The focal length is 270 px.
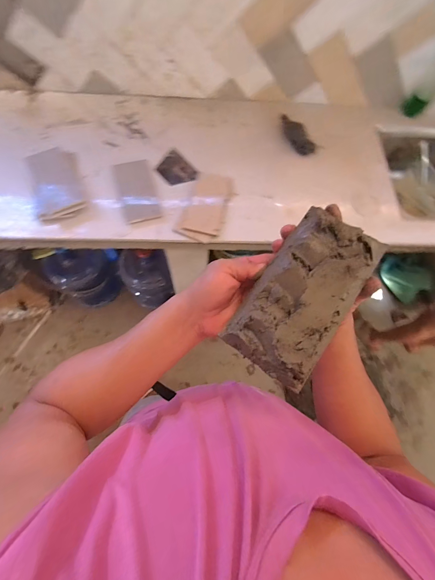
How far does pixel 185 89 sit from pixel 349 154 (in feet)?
1.859

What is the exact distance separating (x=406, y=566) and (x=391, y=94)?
4.071ft

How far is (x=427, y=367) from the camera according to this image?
4.759ft

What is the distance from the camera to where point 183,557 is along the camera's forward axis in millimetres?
149

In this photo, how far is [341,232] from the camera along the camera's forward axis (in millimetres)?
301

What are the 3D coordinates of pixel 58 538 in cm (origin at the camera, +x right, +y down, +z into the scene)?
(-8.0, 12.5, 13.8)

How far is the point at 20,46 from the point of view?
2.574ft

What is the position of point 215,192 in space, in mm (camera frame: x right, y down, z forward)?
(-7, -285, 800)

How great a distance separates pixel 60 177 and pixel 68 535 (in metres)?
0.878

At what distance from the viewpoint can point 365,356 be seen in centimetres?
148.1

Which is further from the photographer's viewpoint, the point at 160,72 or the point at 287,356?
the point at 160,72

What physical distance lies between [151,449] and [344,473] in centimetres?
17.0

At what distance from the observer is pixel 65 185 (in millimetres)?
807

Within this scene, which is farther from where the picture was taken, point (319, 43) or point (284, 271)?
point (319, 43)

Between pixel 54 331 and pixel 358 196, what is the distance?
5.086 ft

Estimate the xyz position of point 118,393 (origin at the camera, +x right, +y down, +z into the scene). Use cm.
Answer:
(-11.9, 12.4, 32.9)

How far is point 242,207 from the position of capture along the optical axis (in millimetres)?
812

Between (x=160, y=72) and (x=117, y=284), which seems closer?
(x=160, y=72)

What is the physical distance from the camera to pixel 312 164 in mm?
876

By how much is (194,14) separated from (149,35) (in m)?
0.133

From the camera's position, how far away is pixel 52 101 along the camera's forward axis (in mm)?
875

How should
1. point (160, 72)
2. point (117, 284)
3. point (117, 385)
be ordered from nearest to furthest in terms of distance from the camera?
point (117, 385)
point (160, 72)
point (117, 284)

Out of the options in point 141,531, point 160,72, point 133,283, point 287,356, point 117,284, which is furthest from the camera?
point 117,284
